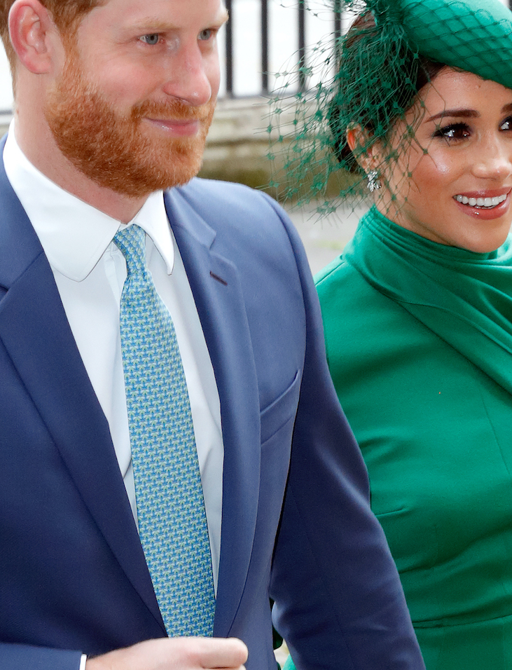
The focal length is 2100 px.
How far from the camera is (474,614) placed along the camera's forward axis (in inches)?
107

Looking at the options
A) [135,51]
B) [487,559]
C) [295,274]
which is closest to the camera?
[135,51]

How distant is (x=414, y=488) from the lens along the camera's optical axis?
2696mm

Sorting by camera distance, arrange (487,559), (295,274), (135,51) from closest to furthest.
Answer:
1. (135,51)
2. (295,274)
3. (487,559)

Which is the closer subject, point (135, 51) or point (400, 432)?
point (135, 51)

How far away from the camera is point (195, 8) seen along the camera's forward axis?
1.94 metres

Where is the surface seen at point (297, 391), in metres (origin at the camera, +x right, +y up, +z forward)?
(0.04, -0.06, 2.18)

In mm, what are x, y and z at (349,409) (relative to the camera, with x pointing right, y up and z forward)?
(124, -98, 2766)

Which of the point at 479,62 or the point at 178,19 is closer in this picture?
the point at 178,19

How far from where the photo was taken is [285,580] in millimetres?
2306

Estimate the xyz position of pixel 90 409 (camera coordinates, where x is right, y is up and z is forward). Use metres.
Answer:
(-0.15, -0.07, 1.94)

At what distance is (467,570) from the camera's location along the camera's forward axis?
2.70 meters

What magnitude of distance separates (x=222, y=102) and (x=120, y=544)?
32.1 feet

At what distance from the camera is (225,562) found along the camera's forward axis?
2.01 meters

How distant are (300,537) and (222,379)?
298 mm

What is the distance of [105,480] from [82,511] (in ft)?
0.12

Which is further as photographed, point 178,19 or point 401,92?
point 401,92

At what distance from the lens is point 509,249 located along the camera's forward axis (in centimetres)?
301

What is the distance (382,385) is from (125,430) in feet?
2.66

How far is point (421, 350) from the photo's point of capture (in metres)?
2.79

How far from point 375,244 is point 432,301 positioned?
0.40ft

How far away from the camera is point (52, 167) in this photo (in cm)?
202

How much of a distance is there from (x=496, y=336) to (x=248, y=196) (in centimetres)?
61
